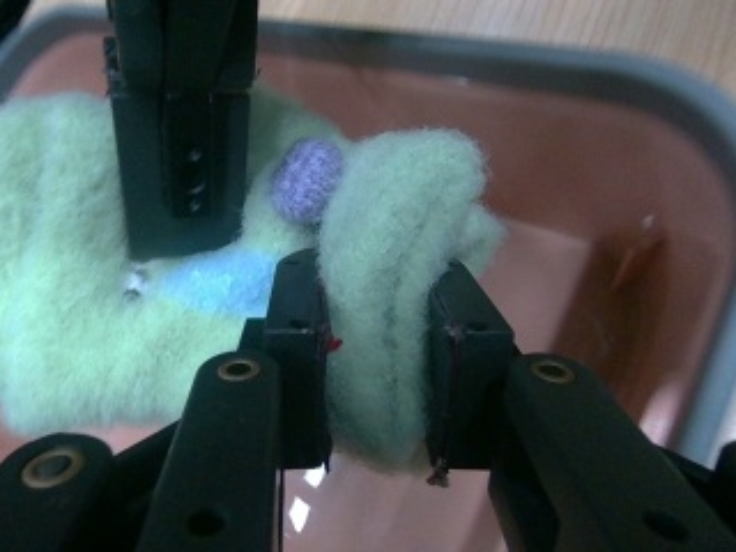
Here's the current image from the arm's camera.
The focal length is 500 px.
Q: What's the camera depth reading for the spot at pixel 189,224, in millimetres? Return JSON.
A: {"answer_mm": 96}
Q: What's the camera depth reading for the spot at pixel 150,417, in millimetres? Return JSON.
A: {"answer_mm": 86}
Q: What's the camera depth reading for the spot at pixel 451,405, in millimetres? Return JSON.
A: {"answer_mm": 76}
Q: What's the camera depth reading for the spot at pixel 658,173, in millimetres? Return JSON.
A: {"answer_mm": 118}
